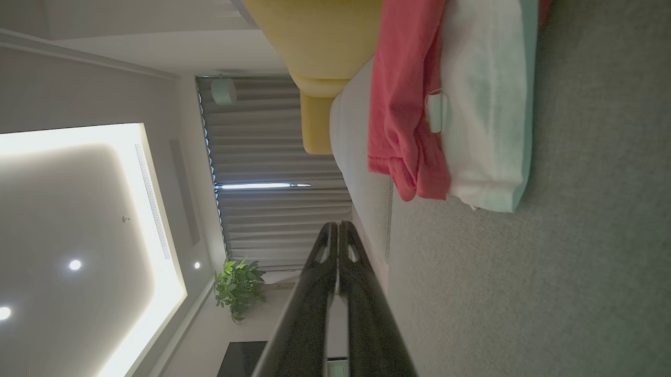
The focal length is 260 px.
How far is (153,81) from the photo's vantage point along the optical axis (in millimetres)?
2814

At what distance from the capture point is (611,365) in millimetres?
99

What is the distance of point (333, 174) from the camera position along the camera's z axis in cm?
377.8

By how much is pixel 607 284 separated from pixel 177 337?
12.549 ft

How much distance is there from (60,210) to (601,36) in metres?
2.79

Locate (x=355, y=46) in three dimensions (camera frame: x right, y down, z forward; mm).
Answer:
(53, -450, 706)

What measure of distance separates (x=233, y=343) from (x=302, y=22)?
10.535ft

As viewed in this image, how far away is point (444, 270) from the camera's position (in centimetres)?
22.5

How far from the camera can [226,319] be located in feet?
10.90

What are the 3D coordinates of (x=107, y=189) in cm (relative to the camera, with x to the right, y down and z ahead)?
(-206.4, -17.7, 227.7)

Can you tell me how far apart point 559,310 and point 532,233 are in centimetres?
3.9

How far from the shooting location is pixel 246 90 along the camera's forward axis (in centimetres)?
335.7

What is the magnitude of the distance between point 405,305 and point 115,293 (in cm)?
302.9

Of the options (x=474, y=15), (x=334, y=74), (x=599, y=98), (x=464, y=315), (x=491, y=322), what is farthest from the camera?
(x=334, y=74)

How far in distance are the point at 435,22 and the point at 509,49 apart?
43mm

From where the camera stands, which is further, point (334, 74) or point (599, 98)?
point (334, 74)

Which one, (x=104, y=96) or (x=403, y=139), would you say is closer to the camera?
(x=403, y=139)

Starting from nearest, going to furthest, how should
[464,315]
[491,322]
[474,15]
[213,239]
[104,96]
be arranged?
1. [474,15]
2. [491,322]
3. [464,315]
4. [104,96]
5. [213,239]

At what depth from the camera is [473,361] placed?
0.619ft

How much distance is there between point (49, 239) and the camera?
69.58 inches

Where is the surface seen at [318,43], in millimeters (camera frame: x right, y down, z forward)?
(-47, -453, 699)

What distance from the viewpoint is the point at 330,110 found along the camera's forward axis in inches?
103.25
